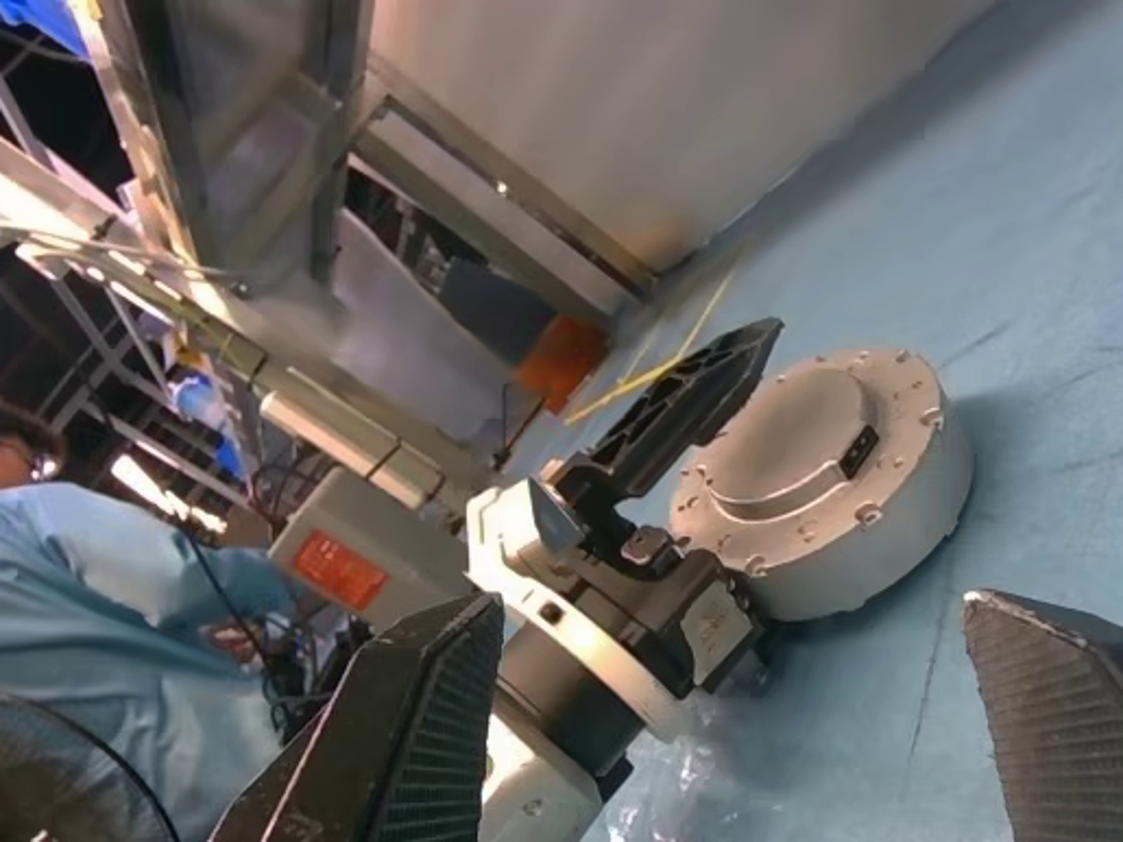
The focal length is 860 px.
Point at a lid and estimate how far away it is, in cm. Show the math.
Location: (797, 426)
Endpoints: (737, 576), (937, 376)
Span in pixels = √((937 - 737)² + (576 - 376)²) = 283 px
Actual span ≈ 8.3 cm
Distance from the camera = focal length · actual span / span in pixels = 860 · 8.3 / 283 = 25.2 cm
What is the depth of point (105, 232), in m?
0.778
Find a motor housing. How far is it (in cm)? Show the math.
Location: (877, 524)
Endpoints: (731, 572), (941, 381)
Span in pixels = √((941 - 731)² + (572 - 381)²) = 284 px
Actual span ≈ 8.2 cm
Distance from the camera = focal length · actual span / span in pixels = 860 · 8.2 / 284 = 24.8 cm
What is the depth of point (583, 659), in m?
0.234
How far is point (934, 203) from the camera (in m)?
0.427
